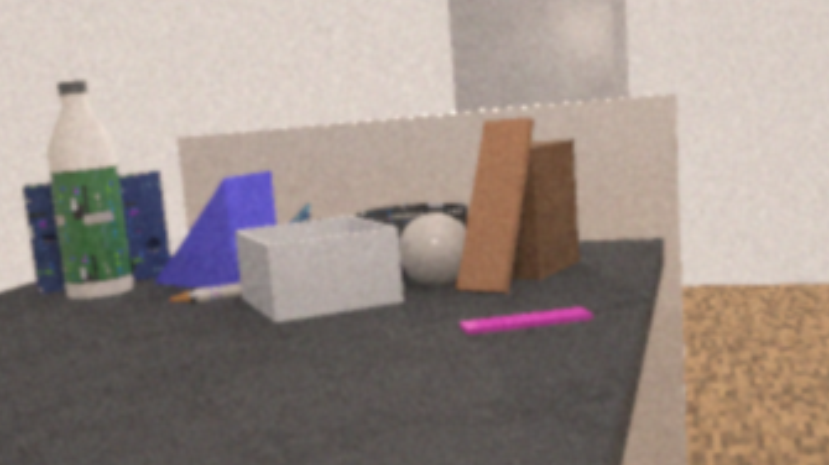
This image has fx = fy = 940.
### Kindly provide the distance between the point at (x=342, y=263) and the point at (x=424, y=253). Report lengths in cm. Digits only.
8.3

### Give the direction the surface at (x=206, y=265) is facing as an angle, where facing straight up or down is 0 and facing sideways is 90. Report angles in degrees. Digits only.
90

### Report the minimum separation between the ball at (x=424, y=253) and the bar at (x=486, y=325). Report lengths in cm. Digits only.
13.3

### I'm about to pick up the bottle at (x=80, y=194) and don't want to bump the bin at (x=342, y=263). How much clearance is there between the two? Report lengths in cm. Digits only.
16.3

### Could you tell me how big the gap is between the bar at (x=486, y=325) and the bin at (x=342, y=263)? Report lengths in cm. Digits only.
11.6

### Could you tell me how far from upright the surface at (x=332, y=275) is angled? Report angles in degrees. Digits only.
0

